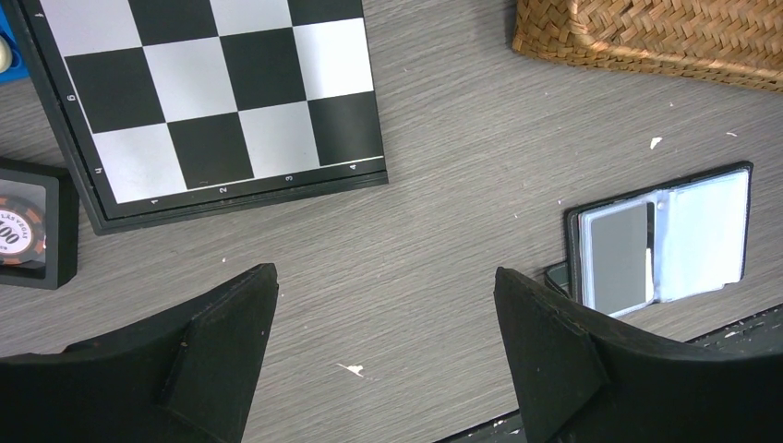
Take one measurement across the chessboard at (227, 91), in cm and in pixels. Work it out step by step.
Physical size ~ 15.8 cm
Edges: (50, 118), (371, 70)
Size in the image = sqrt((371 - 50)**2 + (118 - 70)**2) = 325 px
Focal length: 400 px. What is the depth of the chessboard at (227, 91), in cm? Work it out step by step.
Depth = focal length * physical size / size in the image = 400 * 15.8 / 325 = 19.4 cm
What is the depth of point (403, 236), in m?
0.281
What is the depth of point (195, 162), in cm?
20.8
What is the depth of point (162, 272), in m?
0.260
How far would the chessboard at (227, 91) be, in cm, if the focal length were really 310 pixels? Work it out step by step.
Depth = focal length * physical size / size in the image = 310 * 15.8 / 325 = 15.1 cm
